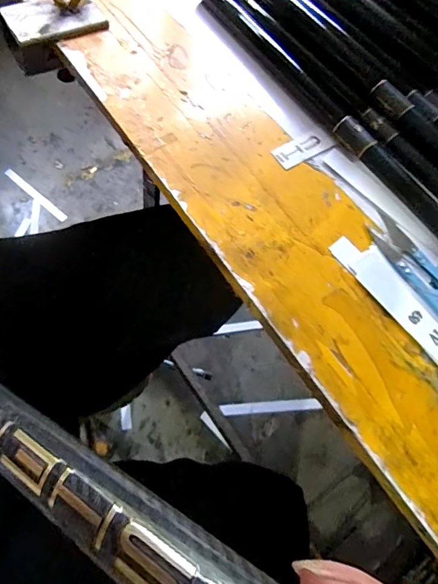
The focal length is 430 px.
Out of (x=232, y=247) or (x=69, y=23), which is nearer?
(x=232, y=247)

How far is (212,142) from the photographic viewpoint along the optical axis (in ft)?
1.020

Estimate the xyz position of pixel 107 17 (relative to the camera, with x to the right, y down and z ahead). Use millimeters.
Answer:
(-101, -251, 342)

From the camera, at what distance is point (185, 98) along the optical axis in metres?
0.325

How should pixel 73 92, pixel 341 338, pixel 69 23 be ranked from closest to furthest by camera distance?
pixel 341 338 → pixel 69 23 → pixel 73 92

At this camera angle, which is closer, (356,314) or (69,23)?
(356,314)

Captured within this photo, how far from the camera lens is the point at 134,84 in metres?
0.321

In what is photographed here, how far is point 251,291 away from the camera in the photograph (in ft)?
0.903

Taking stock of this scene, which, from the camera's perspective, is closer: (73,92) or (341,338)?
(341,338)

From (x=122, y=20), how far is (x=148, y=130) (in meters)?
0.134

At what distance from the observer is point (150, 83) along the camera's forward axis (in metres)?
0.324

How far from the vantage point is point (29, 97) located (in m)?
1.143

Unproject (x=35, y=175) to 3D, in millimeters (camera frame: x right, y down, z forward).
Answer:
(-490, -322, 1069)

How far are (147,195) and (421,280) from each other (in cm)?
31.2

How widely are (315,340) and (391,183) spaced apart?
0.136 m

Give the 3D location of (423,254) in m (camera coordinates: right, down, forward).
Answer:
(0.134, -0.031, 0.296)

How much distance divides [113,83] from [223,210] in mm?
145

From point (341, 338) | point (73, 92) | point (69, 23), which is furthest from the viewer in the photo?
point (73, 92)

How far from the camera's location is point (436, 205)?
30.9 cm

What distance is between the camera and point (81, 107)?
1146mm

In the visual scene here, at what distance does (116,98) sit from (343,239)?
7.99 inches

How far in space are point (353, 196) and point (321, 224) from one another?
0.037m

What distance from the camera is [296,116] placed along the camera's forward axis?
0.337 meters
